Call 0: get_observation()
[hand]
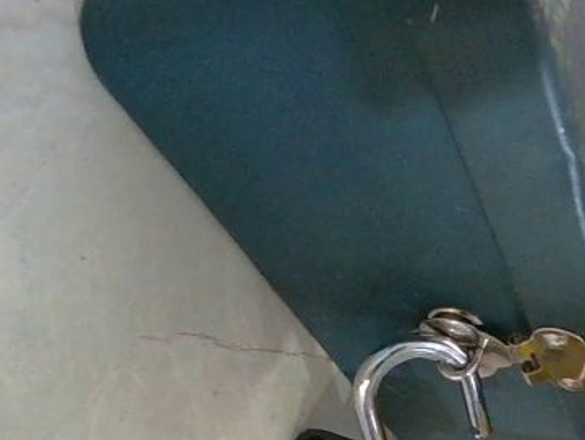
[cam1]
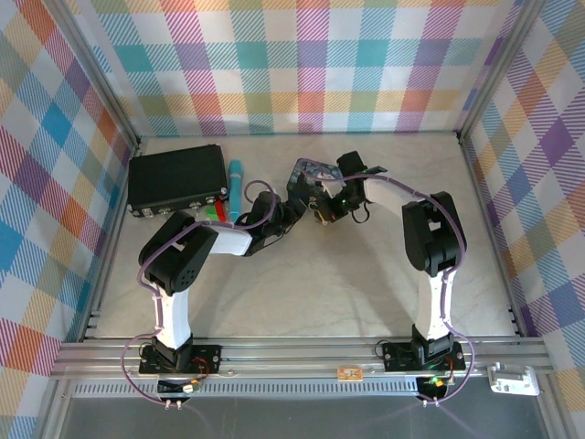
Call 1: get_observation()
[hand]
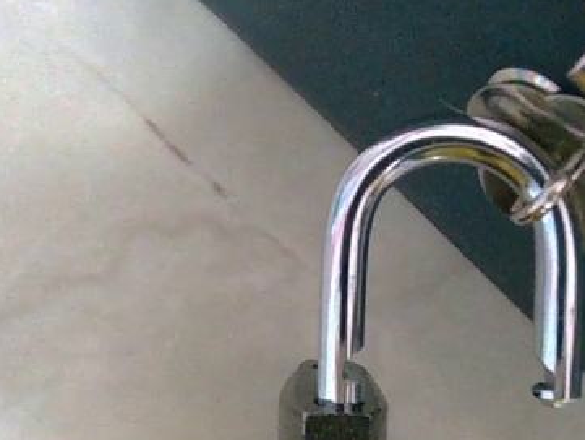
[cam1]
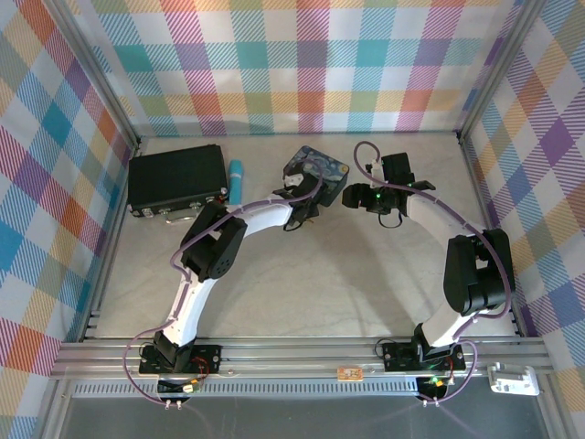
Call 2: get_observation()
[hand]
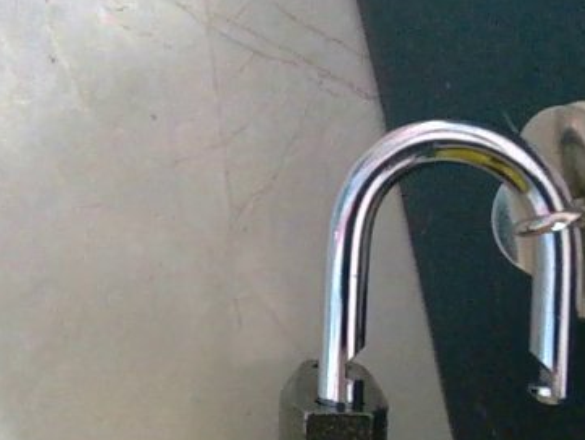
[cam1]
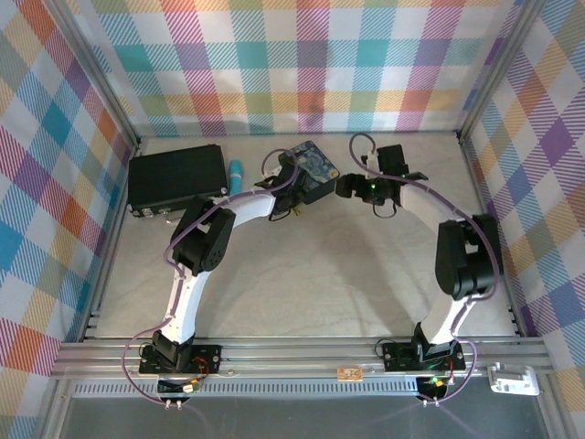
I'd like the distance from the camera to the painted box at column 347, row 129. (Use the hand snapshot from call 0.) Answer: Maybe 94 mm.
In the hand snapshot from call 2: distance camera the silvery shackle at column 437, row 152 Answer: 70 mm from the camera.
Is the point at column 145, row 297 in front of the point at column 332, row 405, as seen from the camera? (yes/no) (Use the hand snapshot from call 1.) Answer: no
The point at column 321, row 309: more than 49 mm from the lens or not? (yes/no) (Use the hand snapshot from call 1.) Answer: yes
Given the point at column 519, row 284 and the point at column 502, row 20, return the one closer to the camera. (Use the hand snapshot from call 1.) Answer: The nearer one is the point at column 502, row 20.
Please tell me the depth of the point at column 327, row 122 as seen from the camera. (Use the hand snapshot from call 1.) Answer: That's 108 mm.
